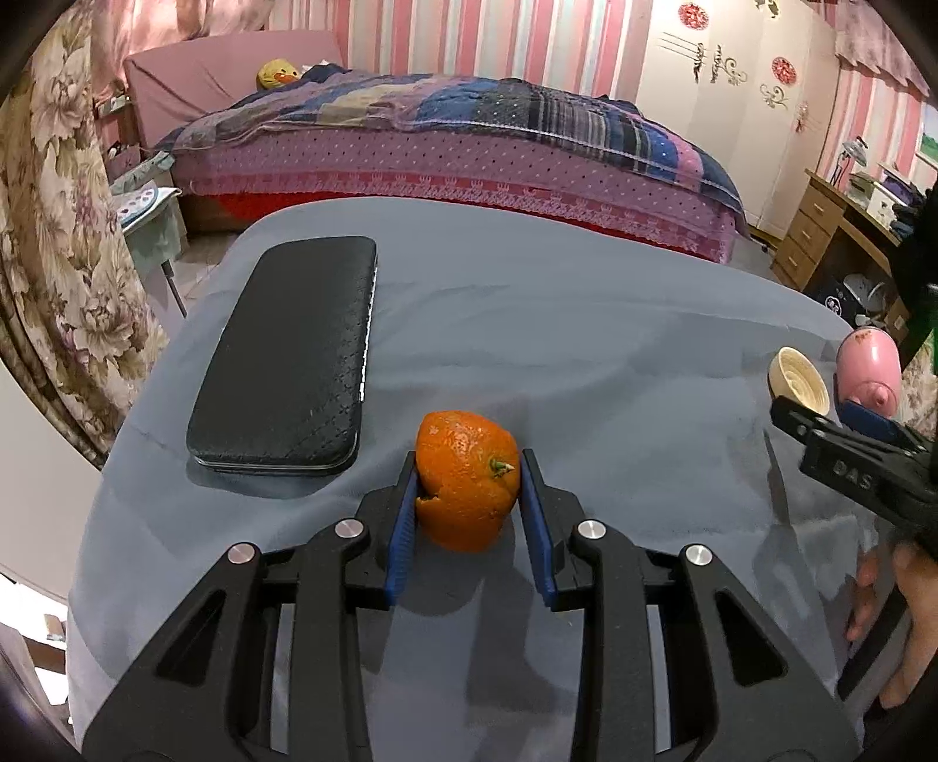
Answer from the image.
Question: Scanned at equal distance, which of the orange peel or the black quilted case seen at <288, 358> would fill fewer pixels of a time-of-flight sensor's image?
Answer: the orange peel

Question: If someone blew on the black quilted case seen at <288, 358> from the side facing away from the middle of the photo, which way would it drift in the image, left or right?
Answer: right

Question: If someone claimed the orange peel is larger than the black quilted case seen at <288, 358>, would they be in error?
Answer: yes

